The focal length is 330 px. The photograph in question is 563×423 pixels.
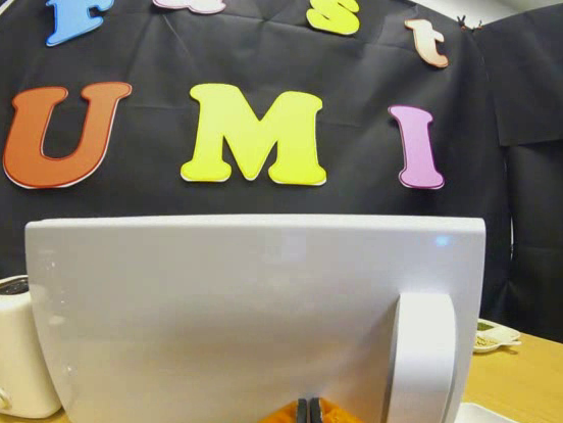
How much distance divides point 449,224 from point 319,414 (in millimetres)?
105

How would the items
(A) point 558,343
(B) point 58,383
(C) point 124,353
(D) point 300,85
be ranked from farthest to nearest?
(D) point 300,85 → (A) point 558,343 → (B) point 58,383 → (C) point 124,353

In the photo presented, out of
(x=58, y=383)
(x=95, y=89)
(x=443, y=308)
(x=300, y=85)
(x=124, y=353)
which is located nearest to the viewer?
(x=443, y=308)

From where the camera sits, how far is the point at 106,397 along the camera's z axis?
16.2 centimetres

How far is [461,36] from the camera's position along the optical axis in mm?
1026

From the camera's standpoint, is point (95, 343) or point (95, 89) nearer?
point (95, 343)

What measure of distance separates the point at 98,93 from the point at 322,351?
2.585ft

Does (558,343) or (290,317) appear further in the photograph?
(558,343)

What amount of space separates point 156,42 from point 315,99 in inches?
17.97

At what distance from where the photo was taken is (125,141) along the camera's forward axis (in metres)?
0.650

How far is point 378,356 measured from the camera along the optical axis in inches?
4.80

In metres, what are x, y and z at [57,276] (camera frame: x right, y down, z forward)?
(-0.143, 0.039, 0.167)

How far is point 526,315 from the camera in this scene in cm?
78.2

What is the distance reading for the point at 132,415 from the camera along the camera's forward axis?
0.157 m

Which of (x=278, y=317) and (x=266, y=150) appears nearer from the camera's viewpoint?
(x=278, y=317)

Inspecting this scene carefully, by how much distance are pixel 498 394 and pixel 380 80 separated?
3.031 feet

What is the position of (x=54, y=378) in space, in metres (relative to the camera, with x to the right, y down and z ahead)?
(-0.191, 0.139, 0.182)

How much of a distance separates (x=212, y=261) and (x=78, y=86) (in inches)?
30.27

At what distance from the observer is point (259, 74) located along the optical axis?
30.24 inches

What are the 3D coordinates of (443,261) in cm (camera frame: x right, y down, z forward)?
(6.6, 2.2, 12.0)

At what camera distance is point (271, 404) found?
131 mm

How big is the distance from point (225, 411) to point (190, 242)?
0.100 metres

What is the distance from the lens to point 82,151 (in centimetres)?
61.5
